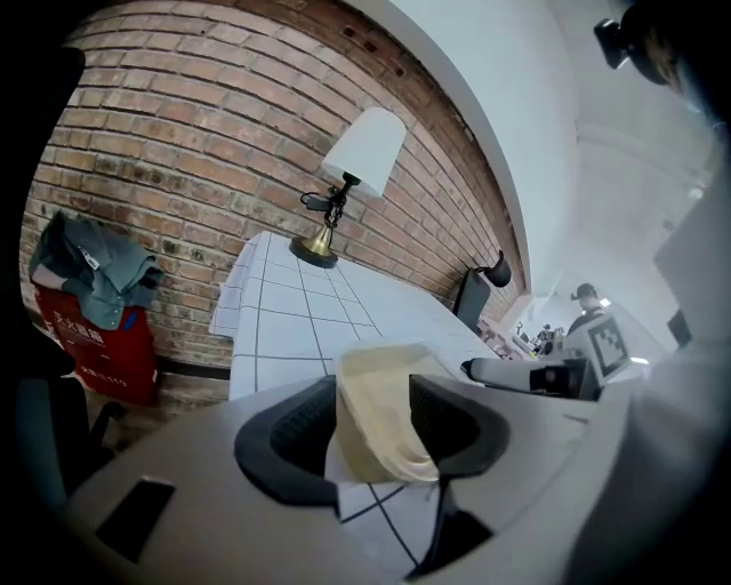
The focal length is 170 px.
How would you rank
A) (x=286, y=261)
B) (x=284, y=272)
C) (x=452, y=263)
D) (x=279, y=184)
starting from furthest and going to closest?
(x=452, y=263), (x=279, y=184), (x=286, y=261), (x=284, y=272)

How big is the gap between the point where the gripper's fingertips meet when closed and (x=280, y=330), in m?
0.127

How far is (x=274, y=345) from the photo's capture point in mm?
158

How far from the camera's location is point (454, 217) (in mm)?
718

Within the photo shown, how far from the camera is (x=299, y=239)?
1.359 feet

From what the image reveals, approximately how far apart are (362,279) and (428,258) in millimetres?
446

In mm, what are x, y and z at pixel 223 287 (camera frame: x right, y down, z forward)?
(-419, -14, 417)

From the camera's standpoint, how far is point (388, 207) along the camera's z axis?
563mm

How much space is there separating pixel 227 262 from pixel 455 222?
3.020 ft

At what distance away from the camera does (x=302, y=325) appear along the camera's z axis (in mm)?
206

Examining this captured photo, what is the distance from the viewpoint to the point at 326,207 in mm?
388

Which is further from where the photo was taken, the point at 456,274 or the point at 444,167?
the point at 456,274

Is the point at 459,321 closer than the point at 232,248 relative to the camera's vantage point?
No

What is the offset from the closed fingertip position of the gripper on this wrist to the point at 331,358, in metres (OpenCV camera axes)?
(-0.049, 0.022, 0.077)

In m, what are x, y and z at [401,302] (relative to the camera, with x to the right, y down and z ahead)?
(0.100, 0.030, 0.504)

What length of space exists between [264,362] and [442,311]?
0.706 meters

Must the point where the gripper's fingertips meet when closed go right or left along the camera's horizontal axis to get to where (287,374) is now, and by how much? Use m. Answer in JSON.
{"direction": "left", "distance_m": 0.081}

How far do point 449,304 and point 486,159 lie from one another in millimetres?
897

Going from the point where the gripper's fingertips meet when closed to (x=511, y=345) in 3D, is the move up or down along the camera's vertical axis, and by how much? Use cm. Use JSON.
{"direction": "down", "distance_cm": 37.4}

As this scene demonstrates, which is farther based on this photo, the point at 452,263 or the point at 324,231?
the point at 452,263

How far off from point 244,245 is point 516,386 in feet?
2.042

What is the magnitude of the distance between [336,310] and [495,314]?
234.4 cm

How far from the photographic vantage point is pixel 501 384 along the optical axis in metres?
0.127

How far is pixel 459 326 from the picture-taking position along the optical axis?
0.647m

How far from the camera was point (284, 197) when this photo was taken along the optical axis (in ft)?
1.355

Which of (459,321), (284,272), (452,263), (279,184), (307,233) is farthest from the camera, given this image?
(452,263)

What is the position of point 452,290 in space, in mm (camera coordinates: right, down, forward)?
(561, -8, 1069)
